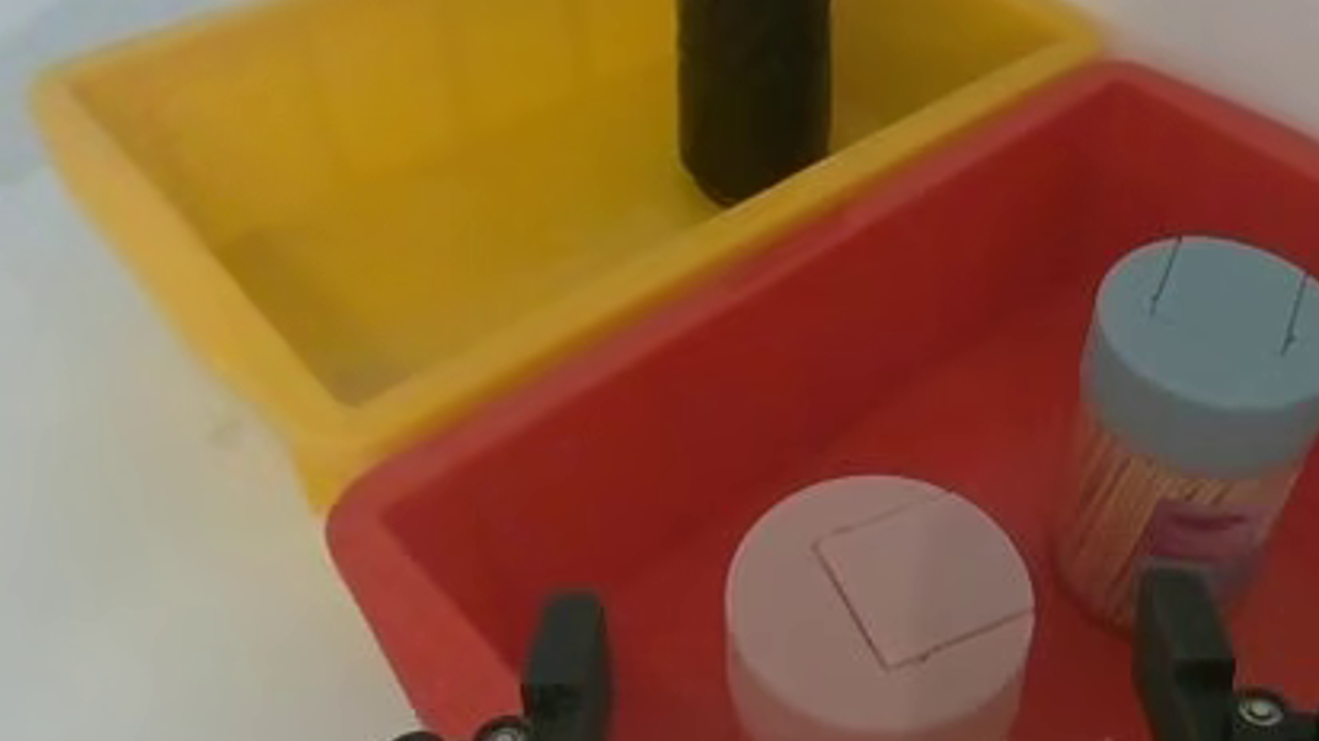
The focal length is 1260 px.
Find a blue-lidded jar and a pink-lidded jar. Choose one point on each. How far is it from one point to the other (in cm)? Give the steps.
Blue-lidded jar: at (1208, 416), depth ≈ 23.2 cm
Pink-lidded jar: at (879, 621), depth ≈ 19.5 cm
Offset across the image ≈ 6.9 cm
Depth offset = 23.2 - 19.5 = 3.7 cm
Distance = √(offset across the image² + depth offset²) = √(6.9² + 3.7²) = 7.8 cm
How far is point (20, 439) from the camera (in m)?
0.323
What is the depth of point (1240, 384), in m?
0.234
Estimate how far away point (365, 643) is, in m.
0.282
